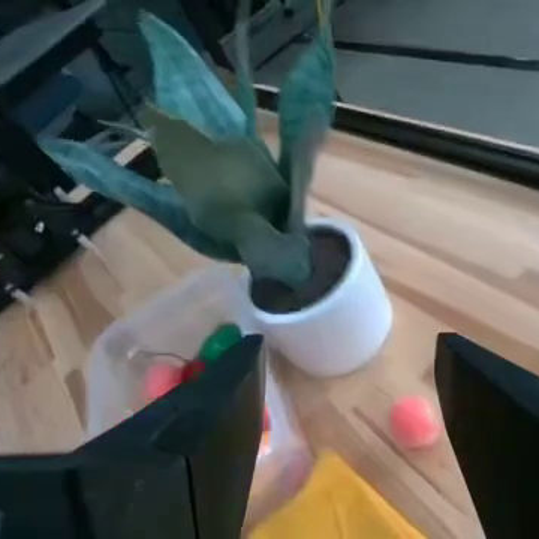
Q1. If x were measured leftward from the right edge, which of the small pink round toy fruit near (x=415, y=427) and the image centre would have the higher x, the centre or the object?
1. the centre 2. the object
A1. 1

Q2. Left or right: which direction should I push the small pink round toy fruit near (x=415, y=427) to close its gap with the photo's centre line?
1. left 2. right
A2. 1

